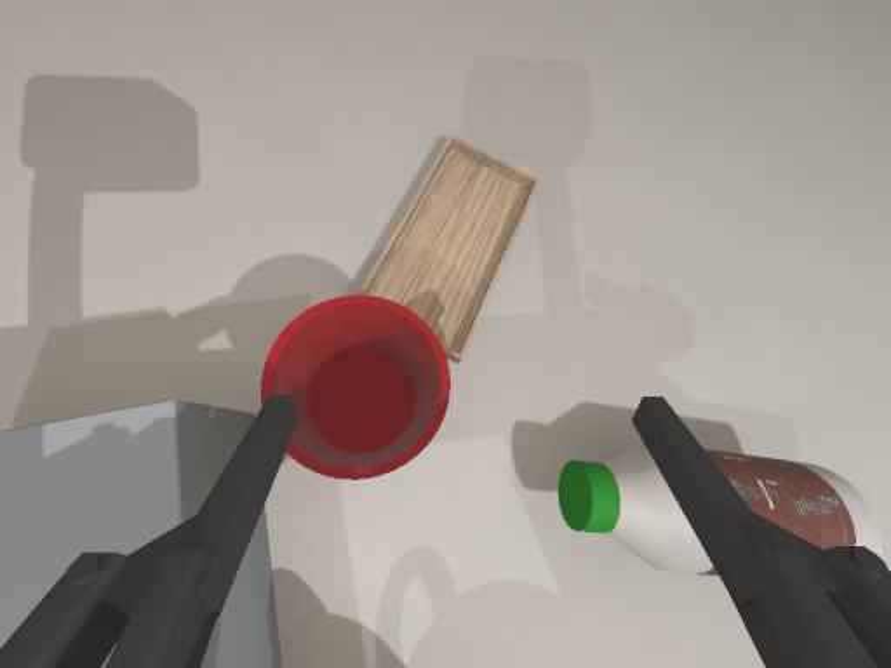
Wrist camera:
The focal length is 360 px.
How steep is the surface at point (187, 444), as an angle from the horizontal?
90 degrees.
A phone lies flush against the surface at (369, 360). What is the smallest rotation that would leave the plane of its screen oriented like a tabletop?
0 degrees.
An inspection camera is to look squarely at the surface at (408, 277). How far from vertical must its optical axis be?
0 degrees.
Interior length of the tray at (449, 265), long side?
126 mm.
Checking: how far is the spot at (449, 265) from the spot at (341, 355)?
81 mm.
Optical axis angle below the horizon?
71 degrees.
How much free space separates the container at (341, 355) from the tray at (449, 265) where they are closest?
9 mm.
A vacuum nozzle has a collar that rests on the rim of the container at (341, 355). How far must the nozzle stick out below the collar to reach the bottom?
62 mm.
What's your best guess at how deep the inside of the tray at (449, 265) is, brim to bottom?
8 mm.
